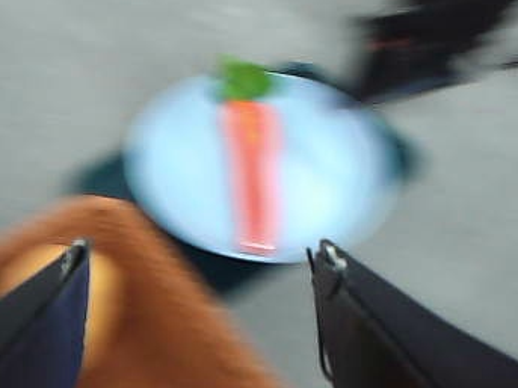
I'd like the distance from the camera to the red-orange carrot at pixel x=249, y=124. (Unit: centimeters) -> 61.8 cm
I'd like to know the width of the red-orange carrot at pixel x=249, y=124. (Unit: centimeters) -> 4.0 cm
